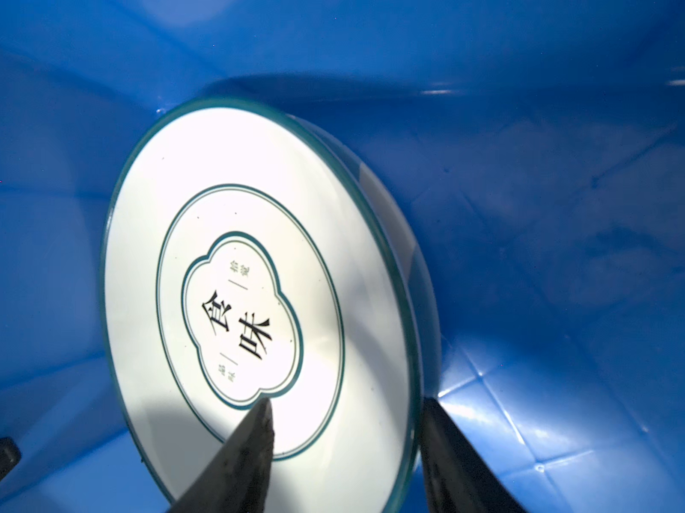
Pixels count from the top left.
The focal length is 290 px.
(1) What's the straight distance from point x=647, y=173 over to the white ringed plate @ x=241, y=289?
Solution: 16 cm
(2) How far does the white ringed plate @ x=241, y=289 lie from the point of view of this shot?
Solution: 14 cm
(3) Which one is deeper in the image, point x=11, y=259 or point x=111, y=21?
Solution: Point x=11, y=259
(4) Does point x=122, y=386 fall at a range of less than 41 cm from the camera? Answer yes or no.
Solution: Yes
